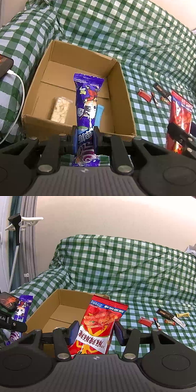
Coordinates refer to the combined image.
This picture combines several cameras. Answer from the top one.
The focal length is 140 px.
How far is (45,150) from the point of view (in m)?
0.07

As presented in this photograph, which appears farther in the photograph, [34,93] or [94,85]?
[34,93]

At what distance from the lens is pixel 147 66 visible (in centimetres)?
85.0

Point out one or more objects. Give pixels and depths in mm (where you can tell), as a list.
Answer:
- green-and-white checked cloth (126, 35): 719 mm
- white charging cable (23, 95)
- slim light-blue stick packet (99, 114): 444 mm
- open brown cardboard box (123, 91): 444 mm

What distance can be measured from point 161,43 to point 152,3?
10.62 inches

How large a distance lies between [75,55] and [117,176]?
0.51 meters

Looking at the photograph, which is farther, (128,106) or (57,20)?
(57,20)

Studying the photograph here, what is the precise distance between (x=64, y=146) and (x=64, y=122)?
267 mm

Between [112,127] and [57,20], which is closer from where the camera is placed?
[112,127]

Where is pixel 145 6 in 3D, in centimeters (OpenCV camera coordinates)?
(29.9, -54.0, 63.2)

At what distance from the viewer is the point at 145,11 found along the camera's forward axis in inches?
25.62

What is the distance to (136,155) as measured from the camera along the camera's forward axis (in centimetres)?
8.4

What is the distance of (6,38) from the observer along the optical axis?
0.976 ft

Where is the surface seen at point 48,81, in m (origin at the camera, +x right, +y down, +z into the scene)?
(-0.171, -0.060, 0.447)

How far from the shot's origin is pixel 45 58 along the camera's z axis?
16.35 inches

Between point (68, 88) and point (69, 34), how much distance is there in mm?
391

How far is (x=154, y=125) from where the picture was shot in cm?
56.9

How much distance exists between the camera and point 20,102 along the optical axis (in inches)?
10.99
